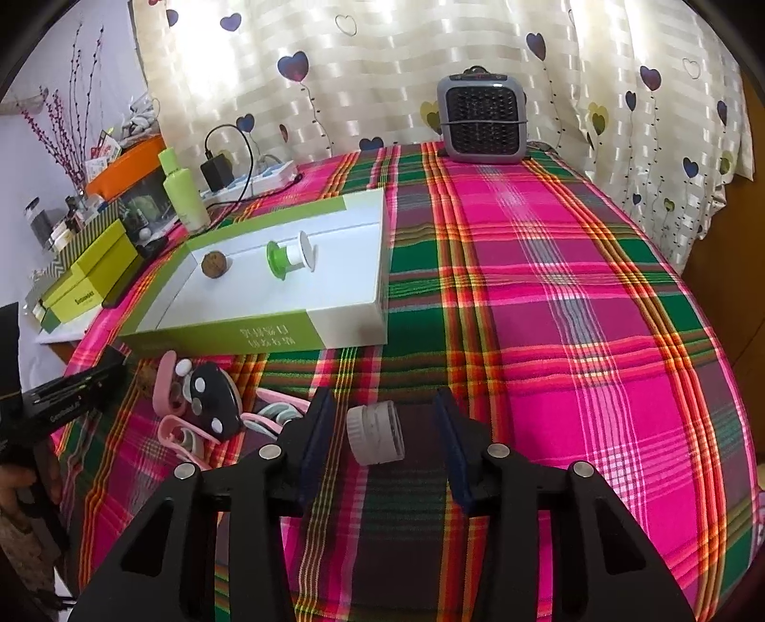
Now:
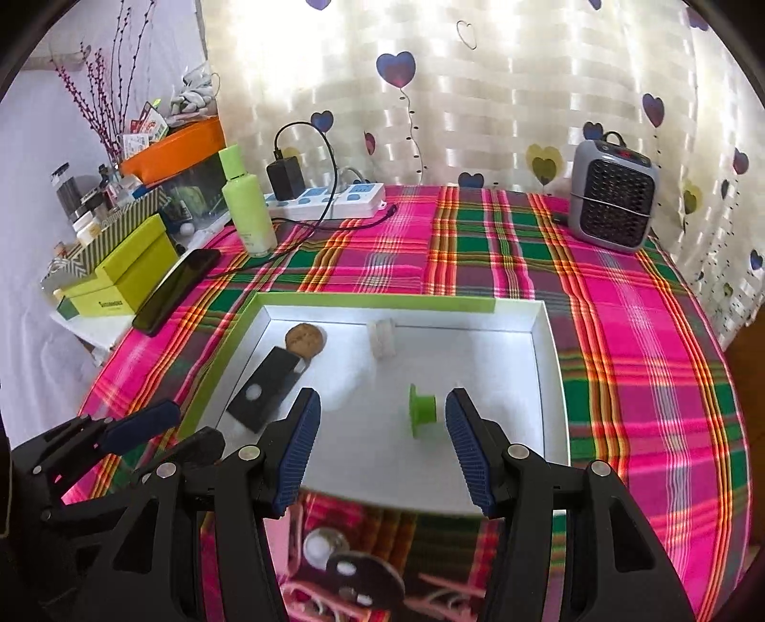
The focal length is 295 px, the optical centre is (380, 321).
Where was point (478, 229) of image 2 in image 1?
[365, 173]
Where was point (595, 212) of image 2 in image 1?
[461, 132]
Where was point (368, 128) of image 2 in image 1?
[280, 121]
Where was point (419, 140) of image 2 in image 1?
[323, 121]
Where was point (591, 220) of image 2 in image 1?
[460, 140]
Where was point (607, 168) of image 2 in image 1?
[462, 92]
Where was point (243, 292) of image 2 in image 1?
hidden
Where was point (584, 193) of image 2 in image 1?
[449, 118]
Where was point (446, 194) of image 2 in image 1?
[347, 158]
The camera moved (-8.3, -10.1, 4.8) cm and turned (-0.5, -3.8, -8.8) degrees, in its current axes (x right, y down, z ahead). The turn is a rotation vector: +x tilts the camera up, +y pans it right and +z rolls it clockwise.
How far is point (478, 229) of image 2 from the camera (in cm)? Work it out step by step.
Match in image 1: (365, 173)
Lens distortion: too large to triangulate
Depth ≈ 33.3 cm
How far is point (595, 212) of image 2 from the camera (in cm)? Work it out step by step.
Match in image 1: (461, 132)
Lens distortion: too large to triangulate
Depth ≈ 25.5 cm
